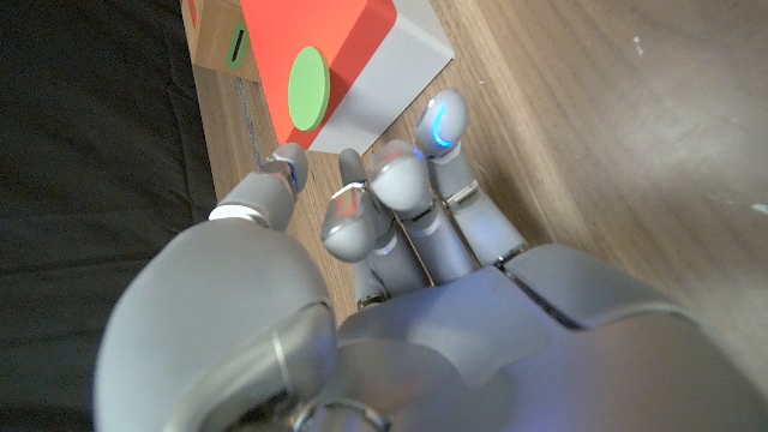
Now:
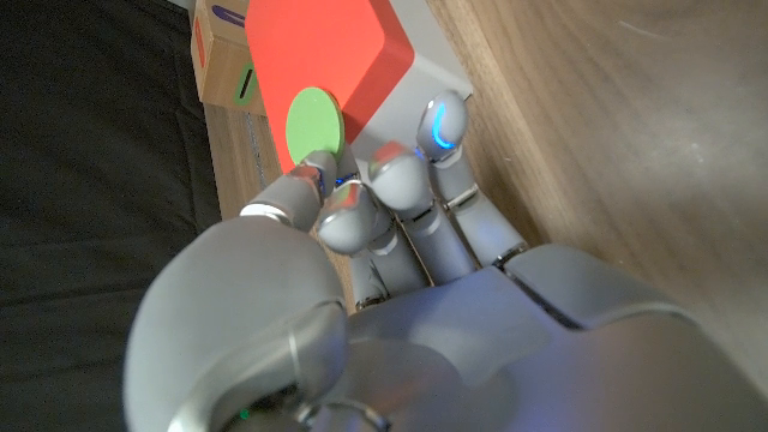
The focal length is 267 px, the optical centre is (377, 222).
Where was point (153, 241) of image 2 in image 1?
[148, 215]
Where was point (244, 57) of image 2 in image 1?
[236, 16]
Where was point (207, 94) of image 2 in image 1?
[199, 55]
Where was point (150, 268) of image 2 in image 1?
[146, 241]
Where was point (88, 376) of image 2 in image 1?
[87, 342]
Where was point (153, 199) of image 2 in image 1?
[147, 175]
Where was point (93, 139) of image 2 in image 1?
[84, 114]
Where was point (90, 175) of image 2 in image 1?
[83, 150]
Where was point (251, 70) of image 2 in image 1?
[242, 31]
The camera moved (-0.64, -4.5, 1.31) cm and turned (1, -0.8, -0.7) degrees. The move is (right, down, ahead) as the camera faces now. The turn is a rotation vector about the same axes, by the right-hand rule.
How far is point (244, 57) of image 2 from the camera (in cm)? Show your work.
Same point in image 1: (236, 16)
Lens distortion: small, but non-square pixels can throw off triangulation
Depth ≈ 31.1 cm
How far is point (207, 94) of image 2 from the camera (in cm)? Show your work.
Same point in image 1: (199, 55)
Lens distortion: small, but non-square pixels can throw off triangulation
Depth ≈ 34.0 cm
